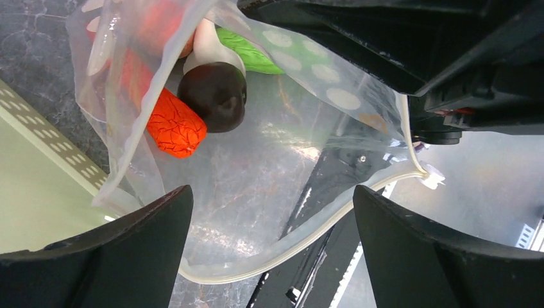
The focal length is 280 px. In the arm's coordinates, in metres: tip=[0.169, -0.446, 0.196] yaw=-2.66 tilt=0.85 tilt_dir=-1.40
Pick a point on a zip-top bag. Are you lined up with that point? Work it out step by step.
Zip-top bag: pixel (256, 173)
Spot straight below the gripper: (221, 158)
Offset right in the picture ≈ 0.042 m
Offset up in the picture ≈ -0.021 m
Picture right, in the arm's axes = (cos(yaw), sin(yaw)) = (cos(-2.66), sin(-2.66)) = (-0.886, -0.463)
Picture up, in the arm's axes = (-sin(yaw), cos(yaw)) = (0.463, -0.886)
Move = offset right × picture right + offset up × picture up = 0.042 × (-0.886, -0.463) + (-0.021) × (0.463, -0.886) = (-0.047, -0.001) m
Goal = tip + move = (0.169, -0.446) + (-0.047, -0.001) = (0.122, -0.447) m
Distance to move = √((-0.047)² + (-0.001)²) = 0.047 m
Lined up (within 0.02 m)? 0.047 ≥ 0.02, so no
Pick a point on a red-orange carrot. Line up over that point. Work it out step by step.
Red-orange carrot: pixel (173, 125)
Spot straight below the gripper: (221, 158)
Offset right in the picture ≈ -0.050 m
Offset up in the picture ≈ 0.036 m
Picture right, in the arm's axes = (cos(yaw), sin(yaw)) = (cos(-2.66), sin(-2.66)) = (-0.886, -0.463)
Picture up, in the arm's axes = (-sin(yaw), cos(yaw)) = (0.463, -0.886)
Move = offset right × picture right + offset up × picture up = -0.050 × (-0.886, -0.463) + 0.036 × (0.463, -0.886) = (0.061, -0.009) m
Goal = tip + move = (0.169, -0.446) + (0.061, -0.009) = (0.230, -0.455) m
Distance to move = √(0.061² + (-0.009)²) = 0.062 m
Lined up already (within 0.02 m)? 0.062 ≥ 0.02, so no
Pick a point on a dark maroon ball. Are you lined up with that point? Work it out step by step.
Dark maroon ball: pixel (215, 96)
Spot straight below the gripper: (221, 158)
Offset right in the picture ≈ -0.017 m
Offset up in the picture ≈ 0.061 m
Picture right, in the arm's axes = (cos(yaw), sin(yaw)) = (cos(-2.66), sin(-2.66)) = (-0.886, -0.463)
Picture up, in the arm's axes = (-sin(yaw), cos(yaw)) = (0.463, -0.886)
Move = offset right × picture right + offset up × picture up = -0.017 × (-0.886, -0.463) + 0.061 × (0.463, -0.886) = (0.043, -0.046) m
Goal = tip + move = (0.169, -0.446) + (0.043, -0.046) = (0.212, -0.492) m
Distance to move = √(0.043² + (-0.046)²) = 0.063 m
Lined up (within 0.02 m)? 0.063 ≥ 0.02, so no
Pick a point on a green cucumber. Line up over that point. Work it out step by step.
Green cucumber: pixel (247, 54)
Spot straight below the gripper: (221, 158)
Offset right in the picture ≈ 0.022 m
Offset up in the picture ≈ 0.108 m
Picture right, in the arm's axes = (cos(yaw), sin(yaw)) = (cos(-2.66), sin(-2.66)) = (-0.886, -0.463)
Picture up, in the arm's axes = (-sin(yaw), cos(yaw)) = (0.463, -0.886)
Move = offset right × picture right + offset up × picture up = 0.022 × (-0.886, -0.463) + 0.108 × (0.463, -0.886) = (0.031, -0.106) m
Goal = tip + move = (0.169, -0.446) + (0.031, -0.106) = (0.200, -0.552) m
Distance to move = √(0.031² + (-0.106)²) = 0.110 m
Lined up already (within 0.02 m)? 0.110 ≥ 0.02, so no
